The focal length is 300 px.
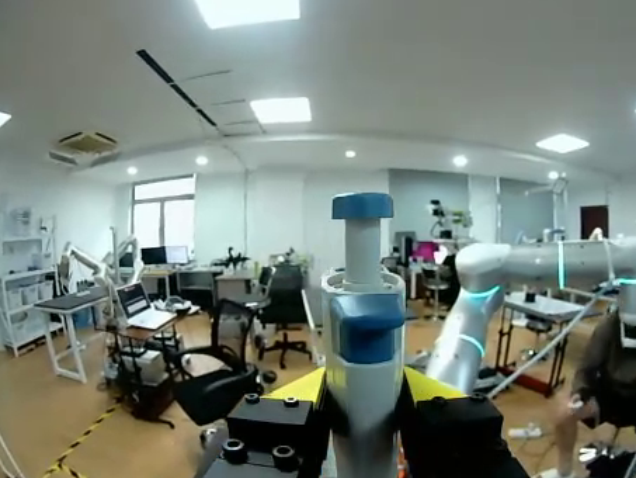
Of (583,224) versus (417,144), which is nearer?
(417,144)

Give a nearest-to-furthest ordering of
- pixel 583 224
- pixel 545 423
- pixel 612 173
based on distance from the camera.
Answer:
pixel 545 423 < pixel 612 173 < pixel 583 224

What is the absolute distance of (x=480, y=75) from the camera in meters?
1.962

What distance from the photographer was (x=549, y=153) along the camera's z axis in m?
3.661

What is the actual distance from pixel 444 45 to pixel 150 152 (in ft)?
12.615

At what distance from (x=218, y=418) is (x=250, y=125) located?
3.169 m

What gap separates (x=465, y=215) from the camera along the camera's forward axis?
2296 mm

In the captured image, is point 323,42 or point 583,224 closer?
point 323,42

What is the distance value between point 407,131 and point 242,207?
10.227 feet

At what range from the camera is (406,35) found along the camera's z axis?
1621mm

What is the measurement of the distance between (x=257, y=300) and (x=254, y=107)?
1.877m

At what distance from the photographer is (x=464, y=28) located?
1.411 meters

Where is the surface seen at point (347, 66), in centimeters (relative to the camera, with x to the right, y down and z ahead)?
(18.8, -139.4, 211.8)

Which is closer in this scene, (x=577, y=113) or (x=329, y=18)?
(x=329, y=18)

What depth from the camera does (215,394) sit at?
1.191 meters

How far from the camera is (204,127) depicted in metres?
3.302

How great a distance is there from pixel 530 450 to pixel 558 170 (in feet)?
16.782

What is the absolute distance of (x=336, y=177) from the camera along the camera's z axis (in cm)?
536.9

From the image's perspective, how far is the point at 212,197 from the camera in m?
5.268

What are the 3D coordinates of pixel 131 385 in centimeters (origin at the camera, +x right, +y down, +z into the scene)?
(-157.5, 112.6, 186.2)

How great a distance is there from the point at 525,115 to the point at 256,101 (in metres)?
2.865

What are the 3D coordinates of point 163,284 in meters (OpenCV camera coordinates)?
(-2.880, 0.778, 4.944)

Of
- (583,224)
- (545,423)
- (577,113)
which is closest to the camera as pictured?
(545,423)
